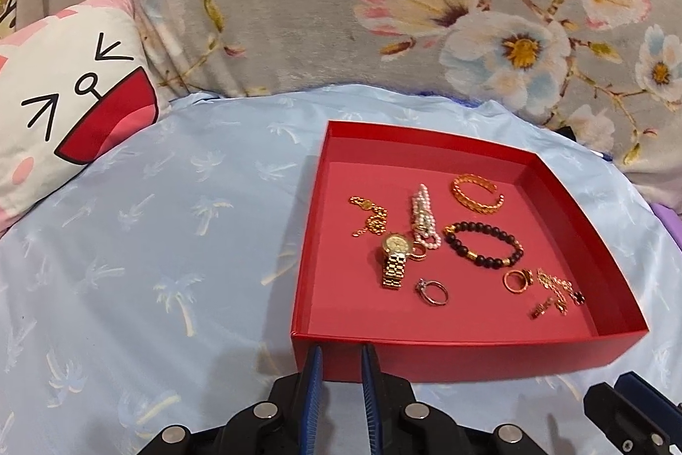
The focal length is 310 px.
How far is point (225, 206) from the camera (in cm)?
25.6
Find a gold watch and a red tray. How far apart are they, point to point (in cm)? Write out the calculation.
Gold watch: pixel (397, 247), depth ≈ 20.6 cm
Red tray: pixel (400, 321), depth ≈ 18.8 cm
Gap in the image plane ≈ 4.8 cm
Depth gap = 20.6 − 18.8 = 1.8 cm
Distance = √(gap in the image plane² + depth gap²) = √(4.8² + 1.8²) = 5.1 cm
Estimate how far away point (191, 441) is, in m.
0.064
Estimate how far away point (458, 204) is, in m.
0.275
